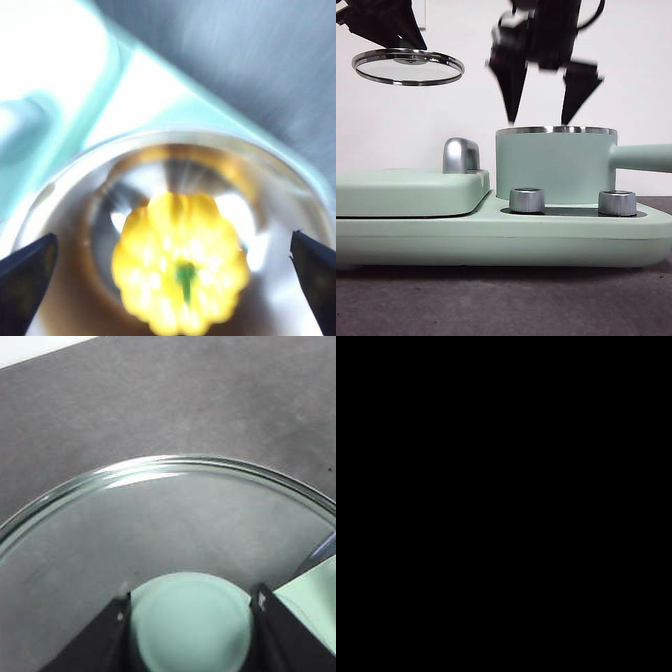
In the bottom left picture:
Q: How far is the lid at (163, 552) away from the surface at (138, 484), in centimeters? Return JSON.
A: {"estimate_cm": 2.7}
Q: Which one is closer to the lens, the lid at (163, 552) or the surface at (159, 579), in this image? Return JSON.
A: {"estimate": "surface at (159, 579)"}
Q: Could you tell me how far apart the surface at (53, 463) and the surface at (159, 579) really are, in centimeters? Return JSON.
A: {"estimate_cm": 37.5}
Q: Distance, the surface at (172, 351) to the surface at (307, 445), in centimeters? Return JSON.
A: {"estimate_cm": 19.7}
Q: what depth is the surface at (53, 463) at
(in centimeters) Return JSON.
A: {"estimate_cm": 46.8}
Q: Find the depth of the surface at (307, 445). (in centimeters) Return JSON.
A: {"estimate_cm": 49.4}
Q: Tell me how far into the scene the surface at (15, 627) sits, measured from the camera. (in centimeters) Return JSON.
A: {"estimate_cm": 15.1}
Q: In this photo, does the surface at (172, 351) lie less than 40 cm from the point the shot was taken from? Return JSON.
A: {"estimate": false}
